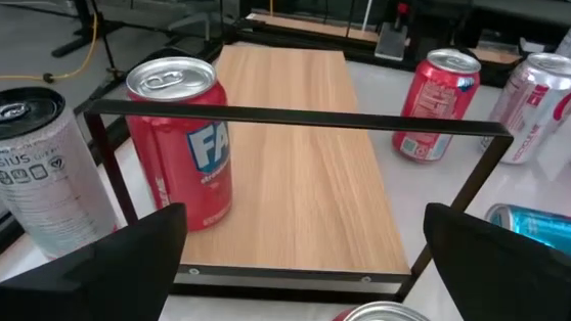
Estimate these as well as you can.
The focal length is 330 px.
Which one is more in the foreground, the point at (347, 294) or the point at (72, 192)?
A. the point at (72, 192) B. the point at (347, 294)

A.

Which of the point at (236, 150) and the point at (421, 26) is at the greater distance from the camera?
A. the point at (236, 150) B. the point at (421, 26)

B.

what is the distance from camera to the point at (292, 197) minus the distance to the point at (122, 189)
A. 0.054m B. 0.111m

B.

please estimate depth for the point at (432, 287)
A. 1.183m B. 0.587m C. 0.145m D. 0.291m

D.

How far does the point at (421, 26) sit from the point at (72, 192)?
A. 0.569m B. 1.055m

A.

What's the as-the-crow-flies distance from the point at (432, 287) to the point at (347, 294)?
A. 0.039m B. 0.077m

B.

